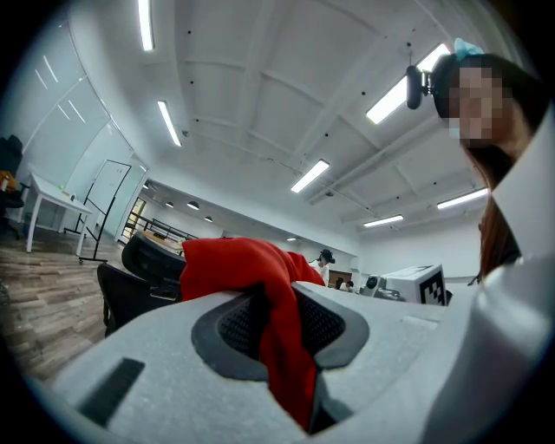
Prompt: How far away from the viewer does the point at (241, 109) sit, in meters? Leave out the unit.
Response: 2.368

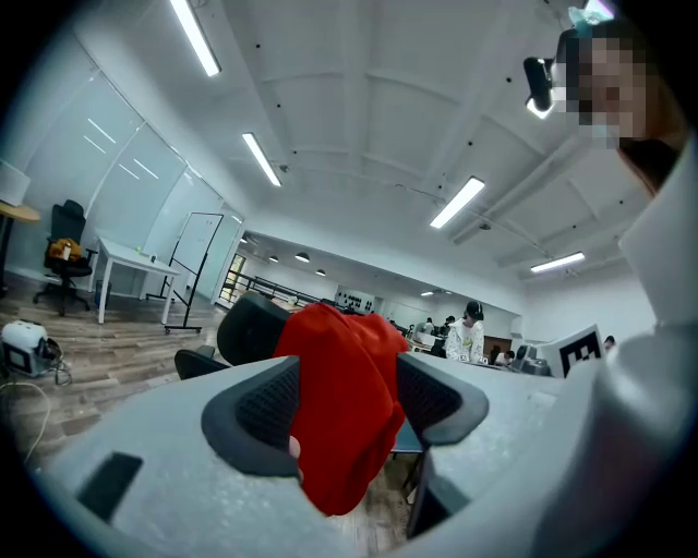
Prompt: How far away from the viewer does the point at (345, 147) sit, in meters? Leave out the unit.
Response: 2.722

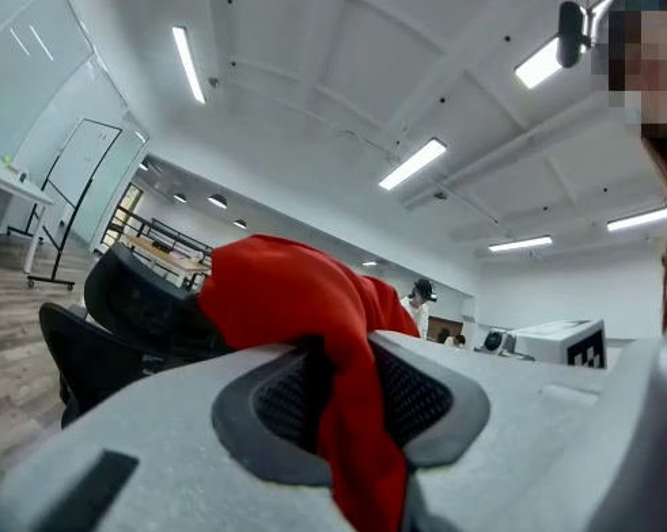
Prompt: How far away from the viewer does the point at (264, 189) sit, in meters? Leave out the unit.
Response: 3.653

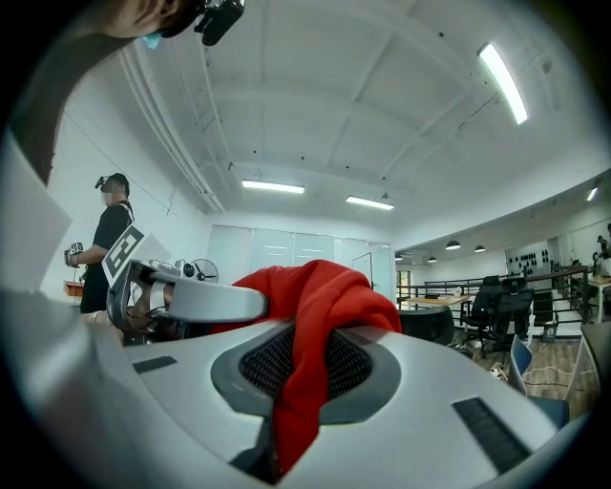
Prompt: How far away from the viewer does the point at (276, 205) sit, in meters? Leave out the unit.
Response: 4.050

